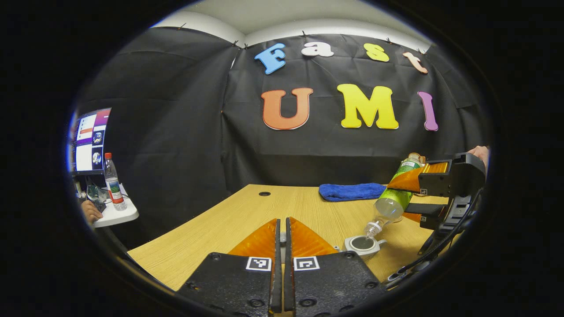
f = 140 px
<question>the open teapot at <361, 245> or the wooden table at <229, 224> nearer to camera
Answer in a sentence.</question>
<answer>Looking at the open teapot at <361, 245> and the wooden table at <229, 224>, the camera sits closer to the open teapot.</answer>
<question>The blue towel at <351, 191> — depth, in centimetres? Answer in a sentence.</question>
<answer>In this image, the depth of the blue towel at <351, 191> is roughly 55.1 centimetres.</answer>
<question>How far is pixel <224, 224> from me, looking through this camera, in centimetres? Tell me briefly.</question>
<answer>From the lens, pixel <224, 224> is about 33.7 centimetres away.</answer>
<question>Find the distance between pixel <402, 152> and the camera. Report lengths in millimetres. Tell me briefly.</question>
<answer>Pixel <402, 152> is at a depth of 572 millimetres.</answer>
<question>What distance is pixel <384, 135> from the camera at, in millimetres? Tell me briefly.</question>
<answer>Pixel <384, 135> lies at roughly 609 millimetres from the camera.</answer>
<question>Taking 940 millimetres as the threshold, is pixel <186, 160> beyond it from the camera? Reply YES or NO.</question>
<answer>NO</answer>
